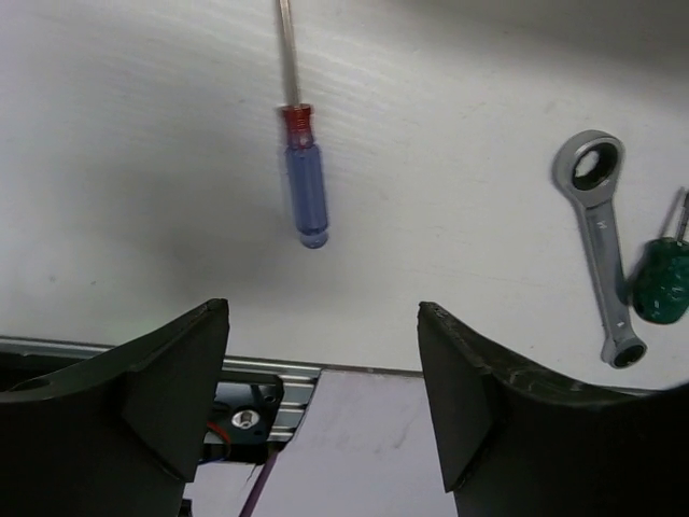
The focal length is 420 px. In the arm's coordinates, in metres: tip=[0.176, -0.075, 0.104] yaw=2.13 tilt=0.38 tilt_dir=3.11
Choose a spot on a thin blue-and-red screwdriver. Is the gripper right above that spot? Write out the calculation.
Thin blue-and-red screwdriver: pixel (305, 194)
Where the gripper would land: (291, 207)
Gap right in the image ~ 0.008 m
Gap up in the image ~ 0.008 m
Image right, in the arm's axes = (cos(yaw), sin(yaw)) = (cos(2.13), sin(2.13)) = (-0.531, 0.848)
Image up, in the arm's axes = (-sin(yaw), cos(yaw)) = (-0.848, -0.531)
Move = gap right * image right + gap up * image up = 0.008 * (-0.531, 0.848) + 0.008 * (-0.848, -0.531) = (-0.011, 0.003) m
Goal = tip + move = (0.176, -0.075) + (-0.011, 0.003) = (0.165, -0.072) m
Length of the move = sqrt((-0.011)**2 + 0.003**2) = 0.011 m
Lined up (within 0.02 m)? 0.011 < 0.02, so yes
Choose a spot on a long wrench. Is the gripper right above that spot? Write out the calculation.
Long wrench: pixel (603, 242)
Where the gripper would land: (291, 207)
Gap right in the image ~ 0.209 m
Gap up in the image ~ -0.047 m
Image right, in the arm's axes = (cos(yaw), sin(yaw)) = (cos(2.13), sin(2.13)) = (-0.531, 0.848)
Image up, in the arm's axes = (-sin(yaw), cos(yaw)) = (-0.848, -0.531)
Move = gap right * image right + gap up * image up = 0.209 * (-0.531, 0.848) + (-0.047) * (-0.848, -0.531) = (-0.071, 0.202) m
Goal = tip + move = (0.176, -0.075) + (-0.071, 0.202) = (0.105, 0.127) m
Length of the move = sqrt((-0.071)**2 + 0.202**2) = 0.214 m
Lined up (within 0.02 m)? 0.214 >= 0.02, so no
